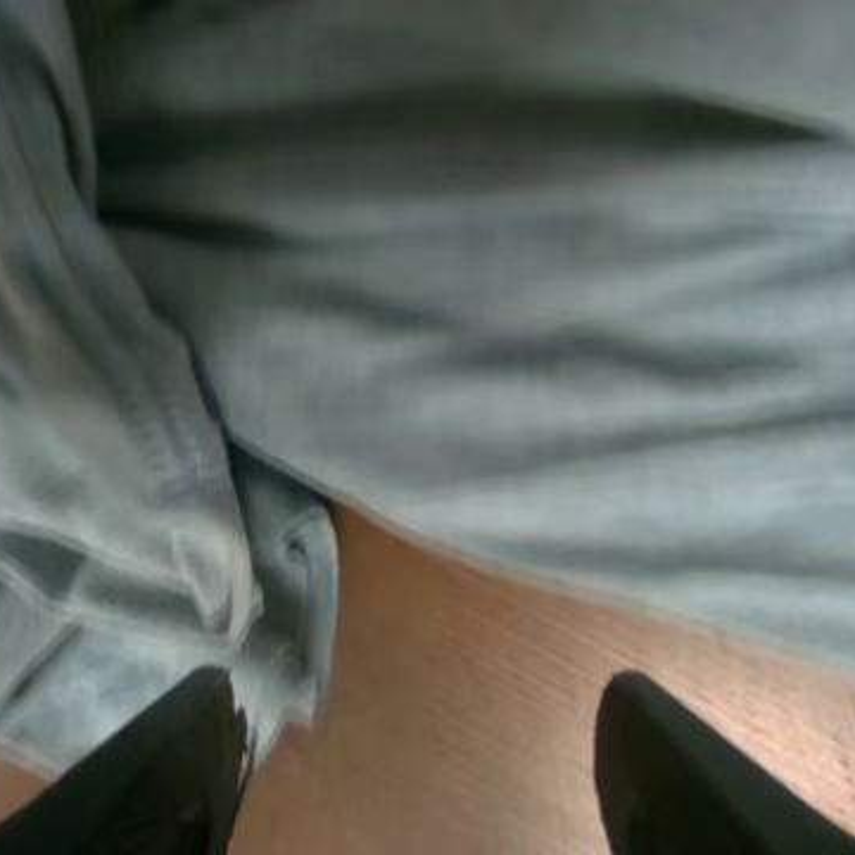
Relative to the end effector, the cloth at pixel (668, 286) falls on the right.
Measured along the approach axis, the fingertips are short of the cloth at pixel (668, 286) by 7 cm.
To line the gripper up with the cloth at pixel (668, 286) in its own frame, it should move 5 cm right and 4 cm up.
